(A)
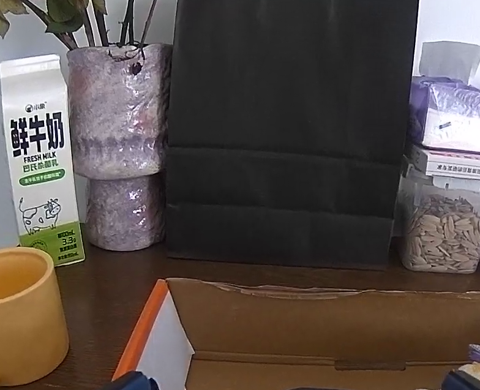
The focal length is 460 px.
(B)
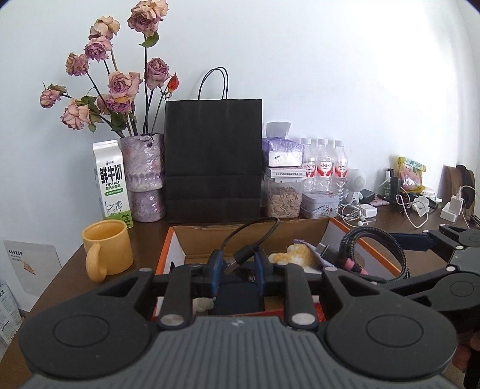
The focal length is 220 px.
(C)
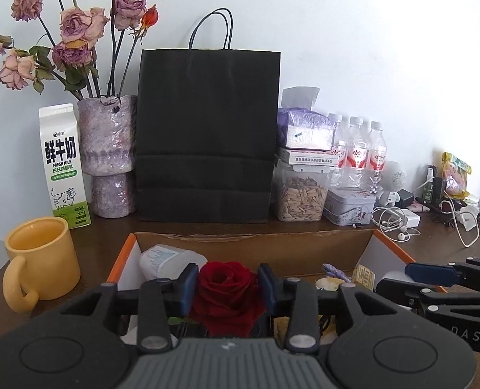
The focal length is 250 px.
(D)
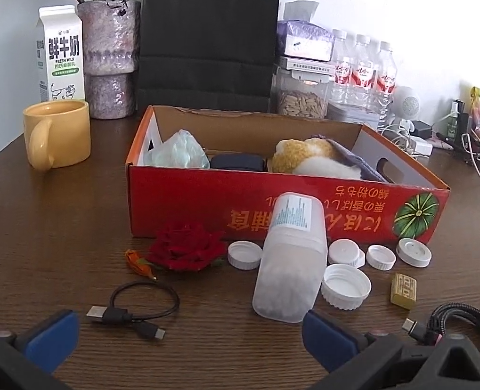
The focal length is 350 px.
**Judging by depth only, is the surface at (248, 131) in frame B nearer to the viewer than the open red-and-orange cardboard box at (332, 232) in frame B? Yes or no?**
No

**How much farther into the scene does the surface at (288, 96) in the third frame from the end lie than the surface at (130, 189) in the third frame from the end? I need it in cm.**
9.3cm

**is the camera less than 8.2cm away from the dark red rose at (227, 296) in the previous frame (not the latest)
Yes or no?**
No

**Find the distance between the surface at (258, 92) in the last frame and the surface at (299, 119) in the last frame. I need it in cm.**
17.8cm

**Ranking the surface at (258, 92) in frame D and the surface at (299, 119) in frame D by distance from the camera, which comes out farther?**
The surface at (258, 92) in frame D

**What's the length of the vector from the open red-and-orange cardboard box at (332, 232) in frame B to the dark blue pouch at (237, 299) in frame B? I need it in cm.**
25.4cm

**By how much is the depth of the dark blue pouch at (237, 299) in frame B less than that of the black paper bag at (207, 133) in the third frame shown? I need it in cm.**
16.0cm

